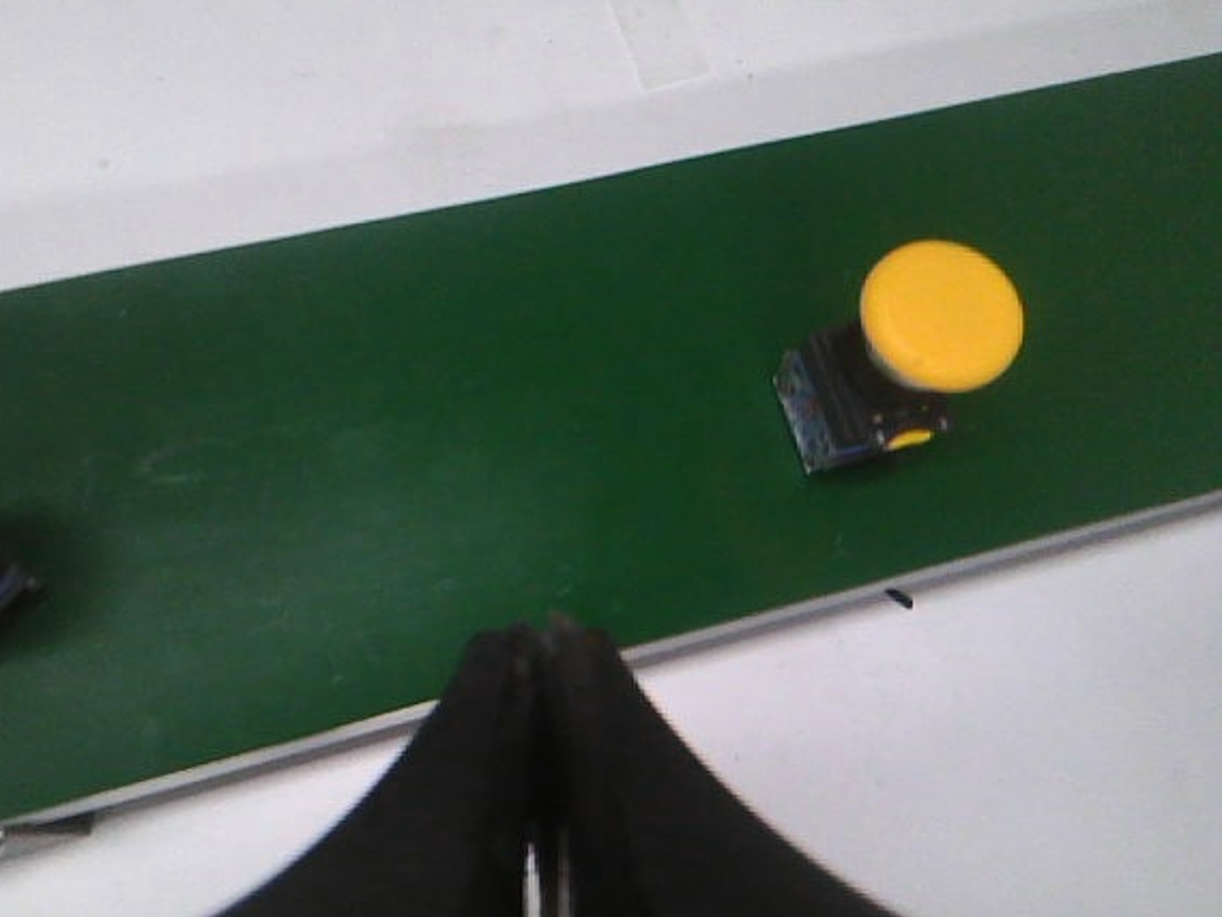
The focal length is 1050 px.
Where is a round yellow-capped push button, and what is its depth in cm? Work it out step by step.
Pixel: (943, 323)
Endpoints: (860, 316), (1023, 316)
Span in pixels = 1023 - 860 = 163 px
True span ~ 3.7 cm
Depth = focal length * true span / span in pixels = 1050 * 3.7 / 163 = 23.8 cm
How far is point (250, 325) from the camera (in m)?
0.308
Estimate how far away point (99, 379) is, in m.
0.298
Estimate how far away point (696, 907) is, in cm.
6.6
